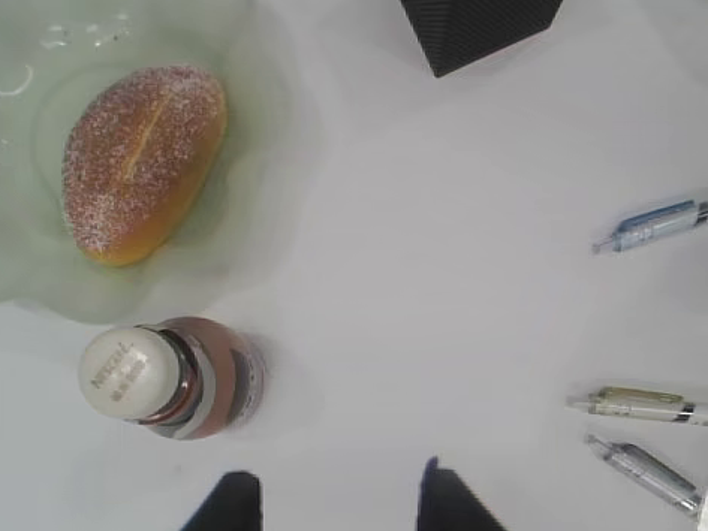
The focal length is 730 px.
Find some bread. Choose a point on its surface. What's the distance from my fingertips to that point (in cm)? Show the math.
Where the fingertips would meet: at (339, 523), depth ≈ 12.0 cm
Bread: at (142, 145), depth ≈ 36.2 cm
Ahead = object depth − fingertip depth = 36.2 − 12.0 = 24.2 cm
Right of the fingertips ≈ -9.2 cm
Down from the fingertips ≈ -12.2 cm
Straight-line distance = √(ahead² + right² + down²) = √(24.2² + (-9.2)² + (-12.2)²) = 28.6 cm
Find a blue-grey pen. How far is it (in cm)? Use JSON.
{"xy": [686, 216], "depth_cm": 39.9}
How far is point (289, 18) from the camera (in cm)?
42.9
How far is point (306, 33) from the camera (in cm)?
42.7
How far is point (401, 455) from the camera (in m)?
0.404
